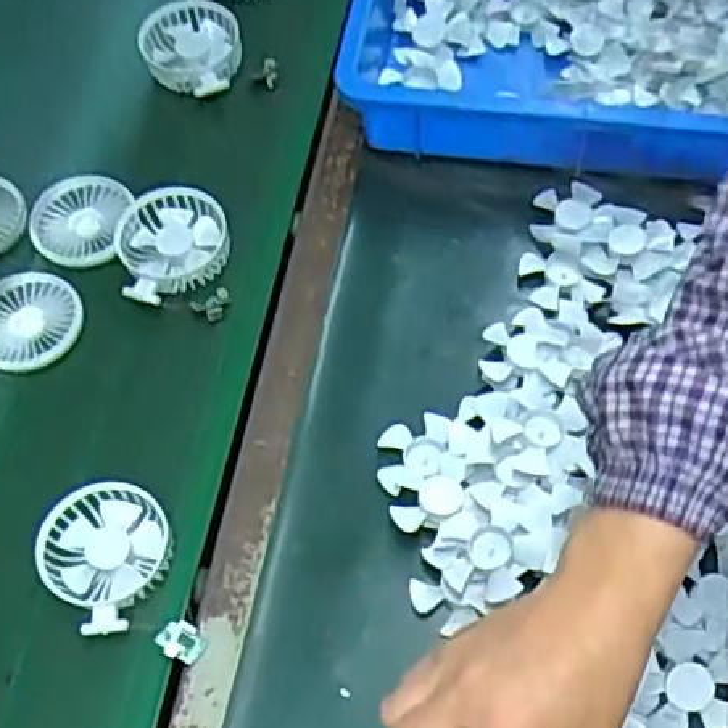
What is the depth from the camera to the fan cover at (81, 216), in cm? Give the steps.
Edge pixels: (32, 205), (131, 205)
Physical size across the line of sight ≈ 8.4 cm
Apparent size = 131 - 32 = 99 px
Focal length ≈ 900 px
Depth = focal length * physical size / apparent size = 900 * 8.4 / 99 = 76.4 cm
